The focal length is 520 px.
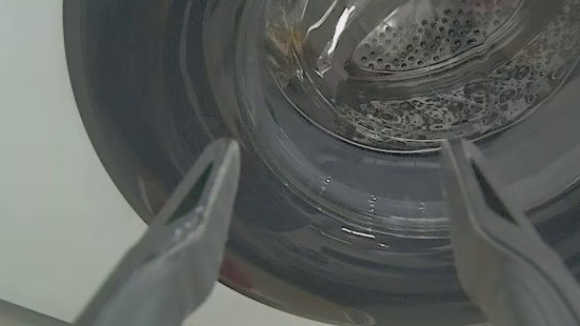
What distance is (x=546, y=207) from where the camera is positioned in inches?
15.90

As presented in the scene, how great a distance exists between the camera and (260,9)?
1.084 ft

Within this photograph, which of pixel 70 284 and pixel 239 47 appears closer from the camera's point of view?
pixel 239 47

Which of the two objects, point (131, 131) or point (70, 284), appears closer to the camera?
point (131, 131)

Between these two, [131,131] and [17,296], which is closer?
[131,131]

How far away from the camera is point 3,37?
33.2cm

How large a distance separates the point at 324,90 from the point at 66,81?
0.598 feet

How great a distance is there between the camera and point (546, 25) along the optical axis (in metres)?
0.350

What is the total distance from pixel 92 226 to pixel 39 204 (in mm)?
44

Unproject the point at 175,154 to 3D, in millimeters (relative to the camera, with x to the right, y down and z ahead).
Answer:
(-79, -6, 367)

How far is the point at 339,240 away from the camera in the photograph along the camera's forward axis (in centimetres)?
42.4

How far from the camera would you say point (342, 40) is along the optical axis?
375 mm

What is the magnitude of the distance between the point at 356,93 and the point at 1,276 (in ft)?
1.217

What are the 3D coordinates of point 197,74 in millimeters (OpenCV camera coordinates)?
(-60, -58, 339)

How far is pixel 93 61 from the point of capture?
0.313 meters

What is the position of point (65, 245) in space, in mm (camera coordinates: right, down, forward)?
(-193, 71, 463)

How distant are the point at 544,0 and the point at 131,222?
0.361 metres

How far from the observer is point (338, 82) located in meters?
0.398

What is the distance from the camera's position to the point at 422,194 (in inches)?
17.16

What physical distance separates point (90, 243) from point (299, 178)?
0.639 feet

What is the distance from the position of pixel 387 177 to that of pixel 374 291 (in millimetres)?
99
